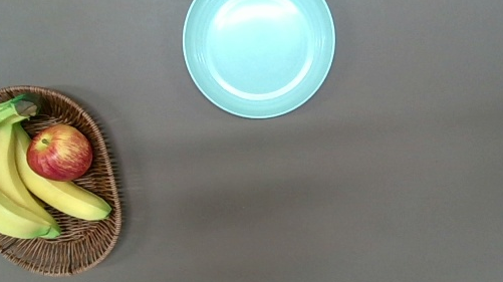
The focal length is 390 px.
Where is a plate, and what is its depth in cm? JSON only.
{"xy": [259, 26], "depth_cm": 51.8}
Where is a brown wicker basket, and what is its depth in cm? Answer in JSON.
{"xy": [85, 242], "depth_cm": 58.1}
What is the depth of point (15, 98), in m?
0.473
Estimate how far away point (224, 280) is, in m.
0.606
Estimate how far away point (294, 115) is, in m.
0.550
